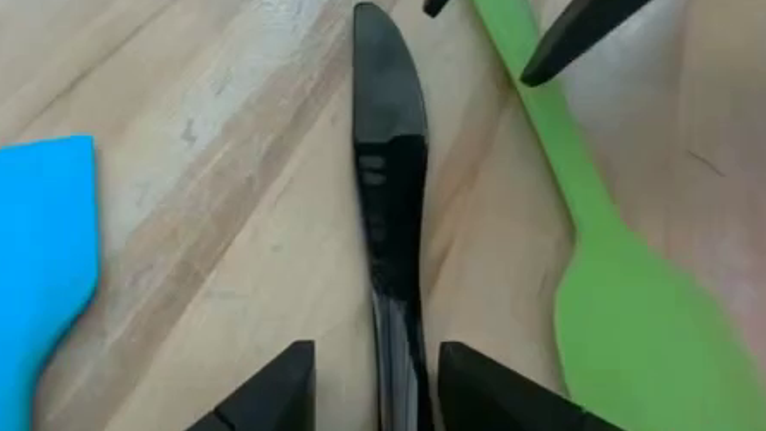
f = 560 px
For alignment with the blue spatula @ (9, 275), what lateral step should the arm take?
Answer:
left by 7 centimeters
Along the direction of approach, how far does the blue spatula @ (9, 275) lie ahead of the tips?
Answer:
1 centimeter
